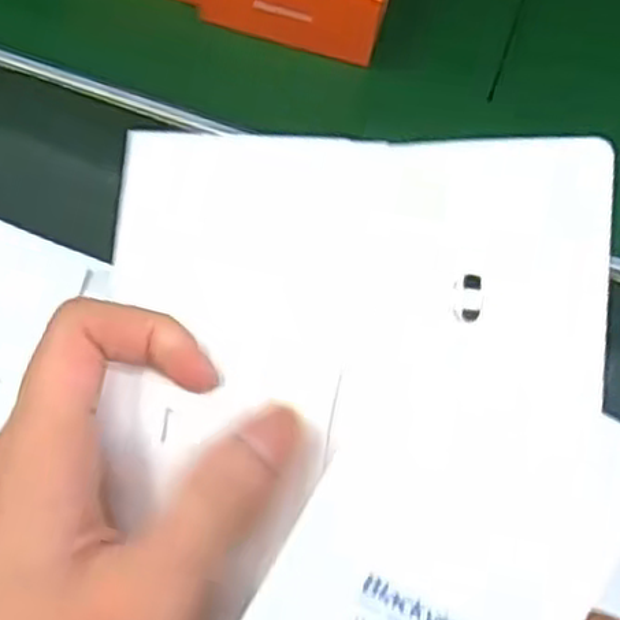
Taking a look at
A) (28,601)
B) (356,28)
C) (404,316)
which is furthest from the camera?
(356,28)

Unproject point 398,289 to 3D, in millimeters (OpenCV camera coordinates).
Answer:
(24, -6, 252)

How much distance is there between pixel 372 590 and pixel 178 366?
0.277 feet

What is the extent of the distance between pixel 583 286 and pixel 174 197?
12.0cm

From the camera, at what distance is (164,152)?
0.274m

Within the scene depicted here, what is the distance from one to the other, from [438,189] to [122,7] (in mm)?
328

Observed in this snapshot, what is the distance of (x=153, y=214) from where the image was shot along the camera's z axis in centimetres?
27.5

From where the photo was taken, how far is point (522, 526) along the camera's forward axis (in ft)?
0.702

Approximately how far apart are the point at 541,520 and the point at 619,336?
24.7cm

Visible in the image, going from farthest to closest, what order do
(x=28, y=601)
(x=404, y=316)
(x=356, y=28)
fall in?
(x=356, y=28) > (x=404, y=316) > (x=28, y=601)

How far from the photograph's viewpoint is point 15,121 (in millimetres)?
447

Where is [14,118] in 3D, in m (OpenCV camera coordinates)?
(-0.153, -0.099, 0.447)

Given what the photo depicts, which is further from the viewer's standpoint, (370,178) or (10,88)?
(10,88)

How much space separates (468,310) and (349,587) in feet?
0.255

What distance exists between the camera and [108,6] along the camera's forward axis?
0.503 metres

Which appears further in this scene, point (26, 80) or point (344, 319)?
point (26, 80)

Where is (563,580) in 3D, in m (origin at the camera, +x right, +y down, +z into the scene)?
(0.055, 0.059, 0.215)

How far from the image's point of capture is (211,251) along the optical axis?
271mm

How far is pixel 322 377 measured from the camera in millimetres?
256

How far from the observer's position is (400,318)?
251 mm

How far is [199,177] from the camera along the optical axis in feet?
0.894

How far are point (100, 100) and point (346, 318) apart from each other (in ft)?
0.871
